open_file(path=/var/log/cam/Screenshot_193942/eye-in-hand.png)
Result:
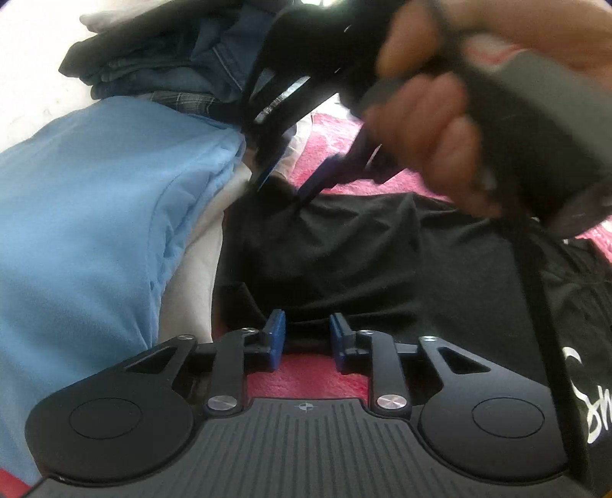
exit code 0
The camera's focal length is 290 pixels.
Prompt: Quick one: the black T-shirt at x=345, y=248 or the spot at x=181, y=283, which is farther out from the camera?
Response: the black T-shirt at x=345, y=248

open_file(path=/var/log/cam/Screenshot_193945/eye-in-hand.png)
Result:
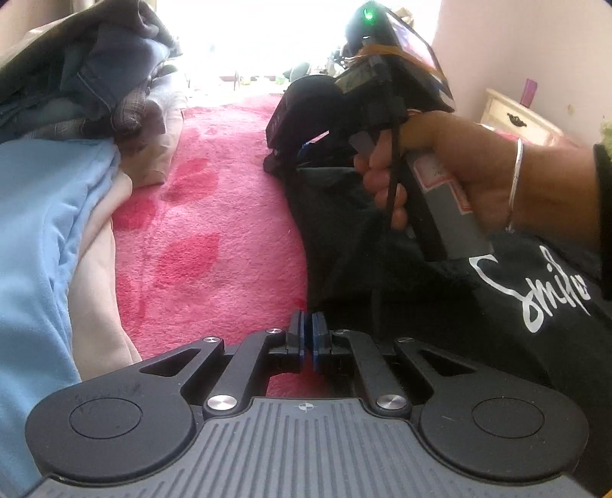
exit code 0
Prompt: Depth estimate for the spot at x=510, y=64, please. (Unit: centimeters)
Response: 106.2cm

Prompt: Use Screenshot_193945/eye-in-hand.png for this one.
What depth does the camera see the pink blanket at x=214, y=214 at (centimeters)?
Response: 22.0cm

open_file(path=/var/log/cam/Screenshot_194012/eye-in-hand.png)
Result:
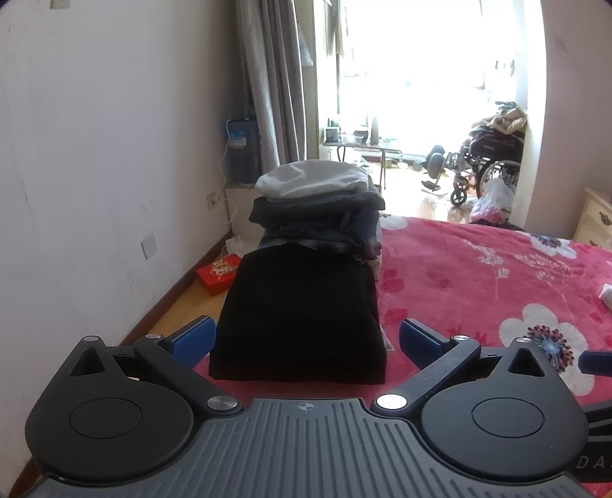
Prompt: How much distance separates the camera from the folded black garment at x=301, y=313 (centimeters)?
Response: 37.1cm

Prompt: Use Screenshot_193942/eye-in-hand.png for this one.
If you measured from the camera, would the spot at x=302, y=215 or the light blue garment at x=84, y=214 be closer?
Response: the light blue garment at x=84, y=214

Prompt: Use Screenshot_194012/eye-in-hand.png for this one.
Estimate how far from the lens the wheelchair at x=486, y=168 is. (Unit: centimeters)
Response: 182.1cm

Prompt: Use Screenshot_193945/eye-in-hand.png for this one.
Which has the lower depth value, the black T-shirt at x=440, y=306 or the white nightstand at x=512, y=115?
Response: the black T-shirt

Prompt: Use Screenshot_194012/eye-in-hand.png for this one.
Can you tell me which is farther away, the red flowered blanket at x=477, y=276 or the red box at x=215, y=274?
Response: the red box

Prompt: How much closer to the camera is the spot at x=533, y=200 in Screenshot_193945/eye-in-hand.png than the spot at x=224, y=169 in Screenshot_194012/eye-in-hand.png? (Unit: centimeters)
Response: 139.9cm

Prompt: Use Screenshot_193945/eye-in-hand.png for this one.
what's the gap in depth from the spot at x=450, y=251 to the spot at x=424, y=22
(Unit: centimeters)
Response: 97.6cm

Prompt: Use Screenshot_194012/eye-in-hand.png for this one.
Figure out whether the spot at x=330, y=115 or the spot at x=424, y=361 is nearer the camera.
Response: the spot at x=424, y=361

